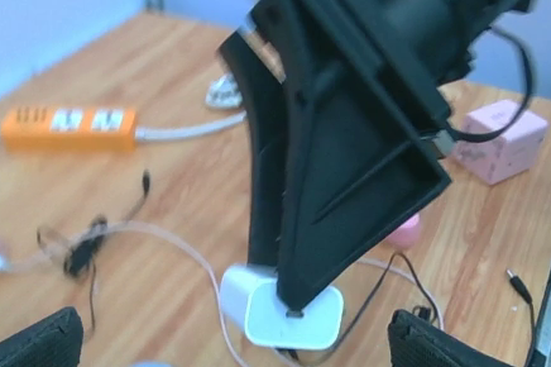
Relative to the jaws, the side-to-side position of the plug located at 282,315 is 0.020 metres right.
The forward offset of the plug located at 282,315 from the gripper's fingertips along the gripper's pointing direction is 0.040 metres.
